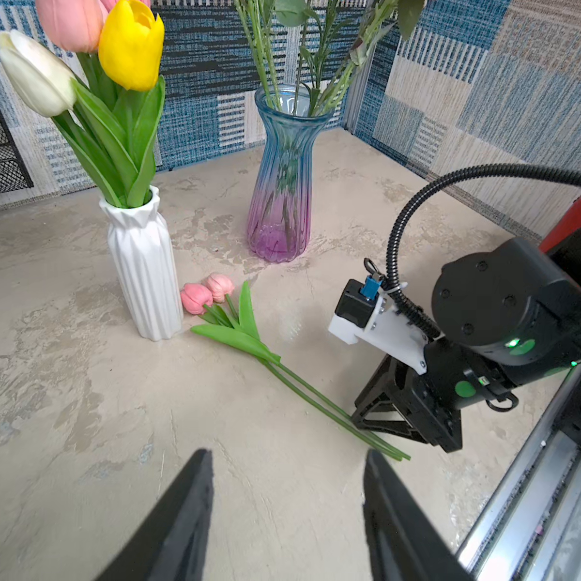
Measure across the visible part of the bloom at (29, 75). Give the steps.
True size ≈ 2.9 cm
Opposite edges: (15, 90), (52, 52)
Size in the image = √((52 − 15)² + (90 − 52)²) = 53 px
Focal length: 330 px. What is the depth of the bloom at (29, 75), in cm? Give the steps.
Distance = focal length × true size ÷ size in the image = 330 × 2.9 ÷ 53 = 18.1 cm
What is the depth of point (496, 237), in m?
0.664
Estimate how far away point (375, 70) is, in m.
0.872
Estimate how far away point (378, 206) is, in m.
0.683
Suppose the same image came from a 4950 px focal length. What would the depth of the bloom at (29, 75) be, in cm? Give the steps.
Distance = focal length × true size ÷ size in the image = 4950 × 2.9 ÷ 53 = 270.8 cm
